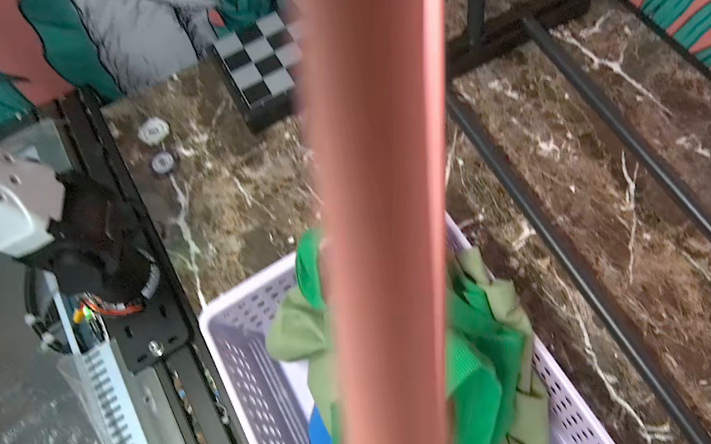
Point (145, 10) is at a depth of 71 centimeters.
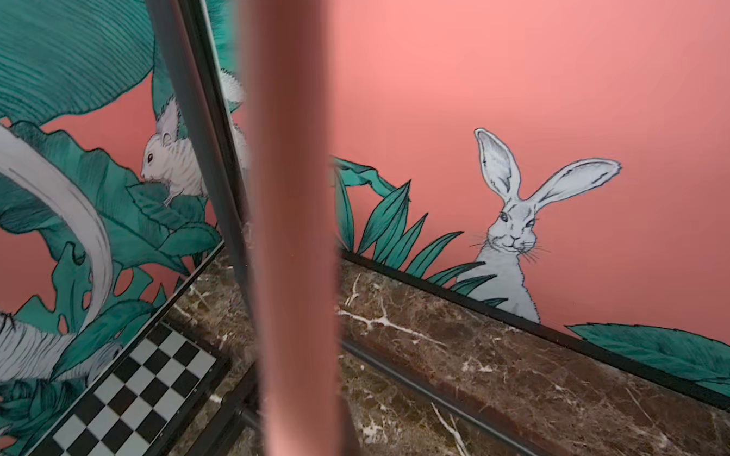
The blurred pink bar at pixel (291, 205) is at a depth of 5 centimeters.
